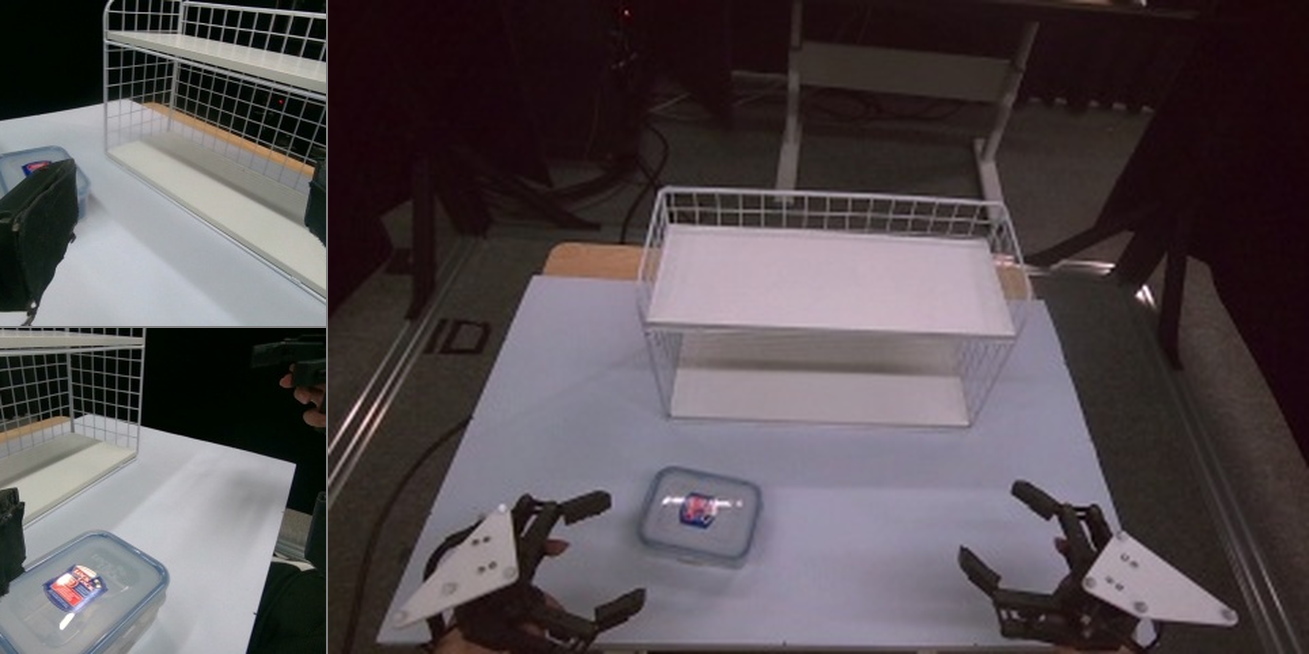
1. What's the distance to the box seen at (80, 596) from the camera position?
about 201 millimeters
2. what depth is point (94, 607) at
about 195 millimeters
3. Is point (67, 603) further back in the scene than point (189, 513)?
no
